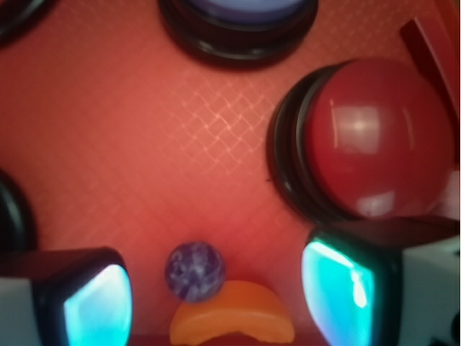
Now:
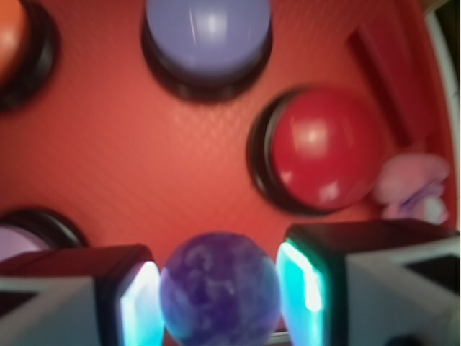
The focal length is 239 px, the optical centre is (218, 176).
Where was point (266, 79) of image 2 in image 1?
[304, 55]
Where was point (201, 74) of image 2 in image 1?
[225, 21]
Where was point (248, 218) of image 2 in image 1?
[259, 227]
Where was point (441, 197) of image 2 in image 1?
out of view
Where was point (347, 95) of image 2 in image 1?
[410, 77]
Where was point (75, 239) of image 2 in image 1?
[21, 217]
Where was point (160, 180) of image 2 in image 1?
[150, 157]
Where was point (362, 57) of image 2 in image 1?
[416, 51]
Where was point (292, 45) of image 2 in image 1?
[338, 22]
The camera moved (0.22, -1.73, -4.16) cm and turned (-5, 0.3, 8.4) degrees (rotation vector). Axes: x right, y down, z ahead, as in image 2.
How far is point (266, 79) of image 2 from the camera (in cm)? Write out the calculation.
Same point in image 1: (304, 55)
Lens distortion: small
Without the rotation = (304, 55) rotated by (5, -0.3, -8.4) degrees = (286, 16)
Shift in y = 16 - 79 = -63 px
Pixels from centre = 16 - 176 = -160 px
Depth = (focal length × move down - pixels from centre × move ahead) / shift = (239 × (-1.73) - (-160) × (-4.16)) / (-63) = (-413.47 - 665.6) / (-63) = -1079.07 / (-63) = 17.1 cm
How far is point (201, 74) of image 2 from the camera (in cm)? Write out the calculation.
Same point in image 1: (225, 21)
Lens distortion: too large to triangulate
Estimated depth ≈ 13.6 cm
